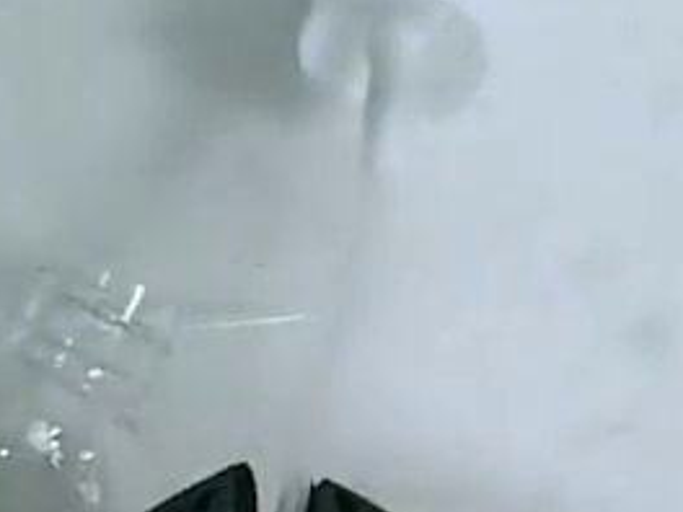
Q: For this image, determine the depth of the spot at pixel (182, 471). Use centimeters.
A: 16.6 cm or so.
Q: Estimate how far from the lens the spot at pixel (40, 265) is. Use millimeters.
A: 169 mm or so.
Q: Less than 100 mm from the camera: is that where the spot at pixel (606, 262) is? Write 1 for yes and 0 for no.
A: 0
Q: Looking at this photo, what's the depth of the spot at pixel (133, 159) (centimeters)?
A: Maybe 17.3 cm.
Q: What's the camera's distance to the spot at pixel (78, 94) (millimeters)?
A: The depth is 173 mm.
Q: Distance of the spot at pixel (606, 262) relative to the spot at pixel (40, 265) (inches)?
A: I get 3.3 in.
